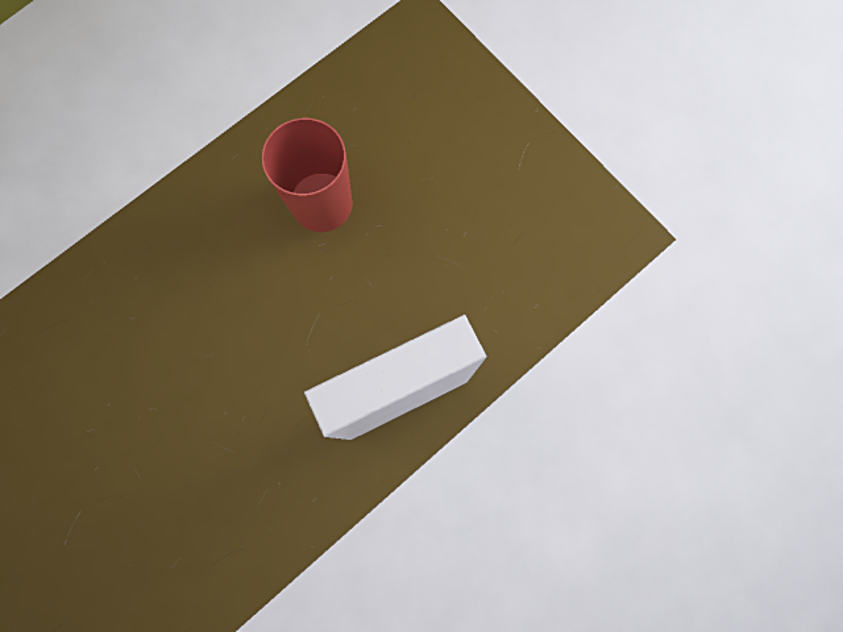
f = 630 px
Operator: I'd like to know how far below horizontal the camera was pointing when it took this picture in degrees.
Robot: 78
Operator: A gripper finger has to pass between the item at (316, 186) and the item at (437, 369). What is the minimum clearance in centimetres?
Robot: 12.0
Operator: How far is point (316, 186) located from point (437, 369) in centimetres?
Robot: 22.0
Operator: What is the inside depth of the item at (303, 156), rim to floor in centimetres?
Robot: 7.5
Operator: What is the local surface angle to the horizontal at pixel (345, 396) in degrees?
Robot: 0
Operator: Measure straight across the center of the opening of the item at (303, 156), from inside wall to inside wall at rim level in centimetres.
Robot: 5.2
